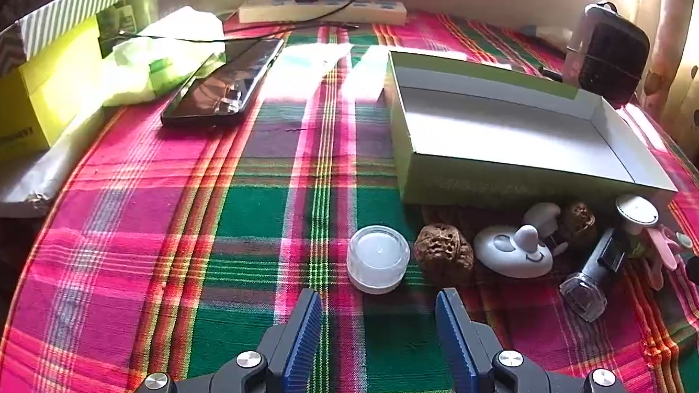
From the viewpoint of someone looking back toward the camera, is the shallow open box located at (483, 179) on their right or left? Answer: Left
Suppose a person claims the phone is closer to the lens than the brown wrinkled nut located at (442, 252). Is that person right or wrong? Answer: Wrong
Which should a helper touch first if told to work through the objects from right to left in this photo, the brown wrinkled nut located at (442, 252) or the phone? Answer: The brown wrinkled nut
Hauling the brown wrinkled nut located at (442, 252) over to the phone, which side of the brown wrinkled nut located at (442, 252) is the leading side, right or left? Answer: Left
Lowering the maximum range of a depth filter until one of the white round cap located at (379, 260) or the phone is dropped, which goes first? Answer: The phone
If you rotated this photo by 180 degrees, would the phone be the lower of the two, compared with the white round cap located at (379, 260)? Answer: Yes
